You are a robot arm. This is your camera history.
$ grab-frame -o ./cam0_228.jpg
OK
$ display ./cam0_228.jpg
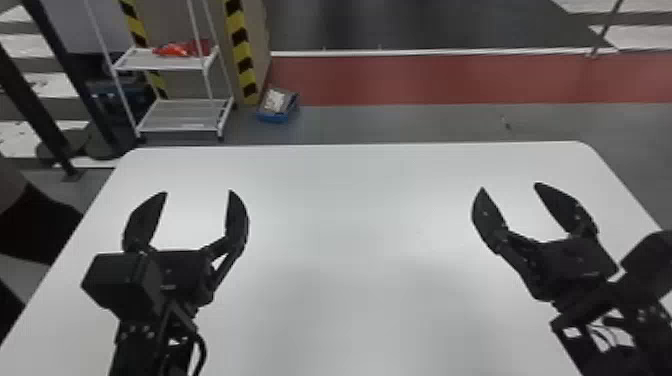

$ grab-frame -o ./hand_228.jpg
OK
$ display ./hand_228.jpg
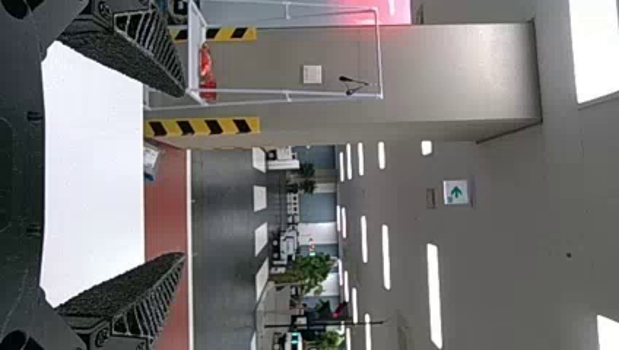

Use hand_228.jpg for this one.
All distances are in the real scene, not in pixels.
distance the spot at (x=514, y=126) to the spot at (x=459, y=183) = 0.87 m
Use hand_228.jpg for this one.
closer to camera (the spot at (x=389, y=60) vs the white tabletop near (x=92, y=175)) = the white tabletop near (x=92, y=175)
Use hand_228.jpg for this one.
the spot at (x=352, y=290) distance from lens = 8.35 m
